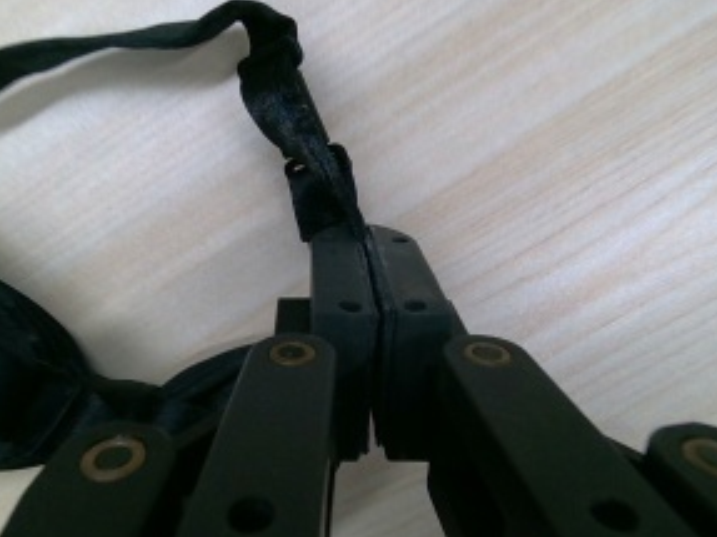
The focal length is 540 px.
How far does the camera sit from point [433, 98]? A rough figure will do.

about 13 centimetres

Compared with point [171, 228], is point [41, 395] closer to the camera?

yep

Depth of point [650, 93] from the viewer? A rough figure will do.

about 13 centimetres

